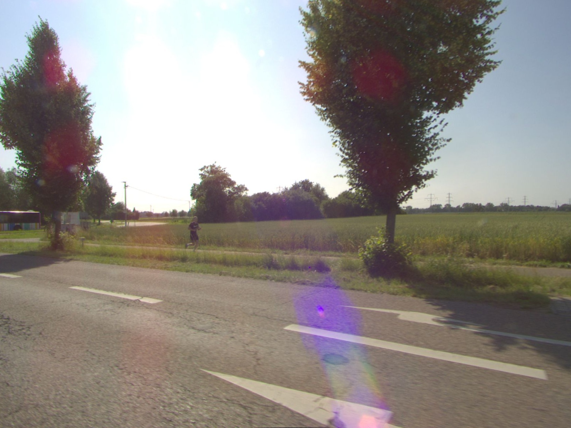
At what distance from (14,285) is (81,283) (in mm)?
1410

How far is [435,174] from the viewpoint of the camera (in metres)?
9.85

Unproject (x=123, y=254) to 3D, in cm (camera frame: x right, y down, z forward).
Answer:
(-770, 187, 1674)

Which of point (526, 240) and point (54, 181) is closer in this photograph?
point (526, 240)

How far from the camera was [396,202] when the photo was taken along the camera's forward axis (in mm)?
9779

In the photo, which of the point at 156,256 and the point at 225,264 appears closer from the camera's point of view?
the point at 225,264

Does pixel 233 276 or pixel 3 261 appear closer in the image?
pixel 233 276

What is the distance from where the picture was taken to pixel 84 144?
19.5 m

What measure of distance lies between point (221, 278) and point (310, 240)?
8.79 meters

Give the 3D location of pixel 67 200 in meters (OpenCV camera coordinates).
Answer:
(-12.45, -0.74, 20.21)

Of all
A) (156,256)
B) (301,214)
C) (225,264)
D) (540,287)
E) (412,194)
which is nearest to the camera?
(540,287)

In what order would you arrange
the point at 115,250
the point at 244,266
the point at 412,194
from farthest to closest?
the point at 115,250
the point at 244,266
the point at 412,194

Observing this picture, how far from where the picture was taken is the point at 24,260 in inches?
548

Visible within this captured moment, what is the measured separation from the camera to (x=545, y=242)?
1266 centimetres

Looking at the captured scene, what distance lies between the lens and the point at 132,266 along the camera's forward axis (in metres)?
12.2

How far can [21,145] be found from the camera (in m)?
18.1

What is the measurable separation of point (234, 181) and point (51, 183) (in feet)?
147

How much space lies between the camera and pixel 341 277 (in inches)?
377

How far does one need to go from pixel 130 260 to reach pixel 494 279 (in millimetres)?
12487

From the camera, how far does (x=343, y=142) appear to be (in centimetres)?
1040

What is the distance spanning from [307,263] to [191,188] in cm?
5566

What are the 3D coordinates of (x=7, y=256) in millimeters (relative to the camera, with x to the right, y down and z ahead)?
(-12169, 1794, 15507)

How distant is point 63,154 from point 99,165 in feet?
6.20
